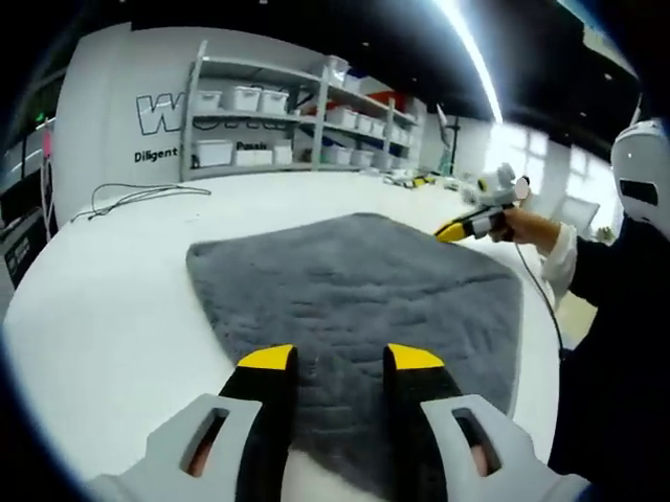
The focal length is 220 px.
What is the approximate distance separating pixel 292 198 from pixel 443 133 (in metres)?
1.809

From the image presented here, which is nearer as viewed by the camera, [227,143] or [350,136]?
[227,143]

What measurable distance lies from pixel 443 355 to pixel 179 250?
325 millimetres

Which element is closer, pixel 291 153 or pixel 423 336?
pixel 423 336

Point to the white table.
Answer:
[126,281]

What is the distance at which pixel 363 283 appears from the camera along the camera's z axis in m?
0.213

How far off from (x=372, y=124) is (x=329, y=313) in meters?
3.591

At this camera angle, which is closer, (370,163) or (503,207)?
(503,207)

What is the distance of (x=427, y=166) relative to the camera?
500.7cm

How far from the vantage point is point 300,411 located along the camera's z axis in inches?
3.88

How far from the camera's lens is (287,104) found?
2498mm

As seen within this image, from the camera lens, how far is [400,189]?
1000mm

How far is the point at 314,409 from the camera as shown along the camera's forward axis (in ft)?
0.330

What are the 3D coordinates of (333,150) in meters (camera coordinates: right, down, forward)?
(-0.085, -1.455, 2.974)

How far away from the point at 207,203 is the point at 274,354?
1.650 ft

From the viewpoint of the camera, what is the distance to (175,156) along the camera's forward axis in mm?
1789

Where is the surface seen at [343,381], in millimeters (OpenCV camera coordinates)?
(3, 79, 118)

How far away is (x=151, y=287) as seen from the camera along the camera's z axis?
0.560 feet

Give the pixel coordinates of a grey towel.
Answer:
(356, 303)
